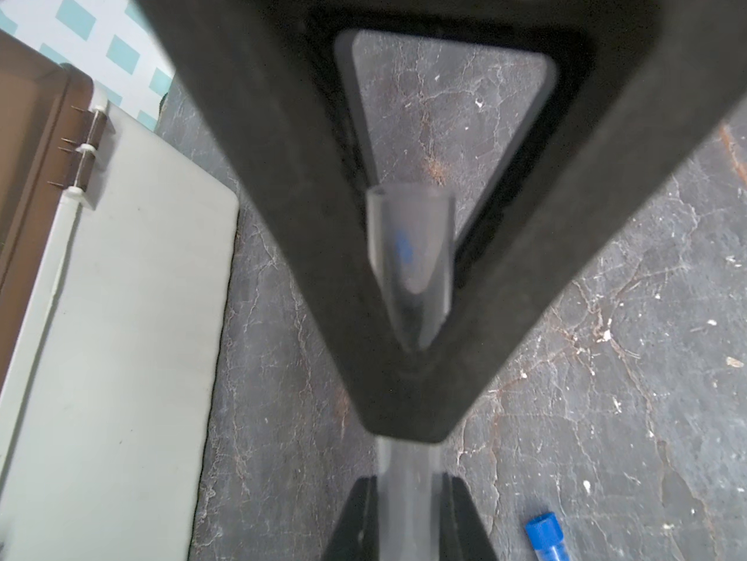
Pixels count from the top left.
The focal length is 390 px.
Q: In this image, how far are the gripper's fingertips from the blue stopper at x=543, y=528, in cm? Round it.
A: About 13 cm.
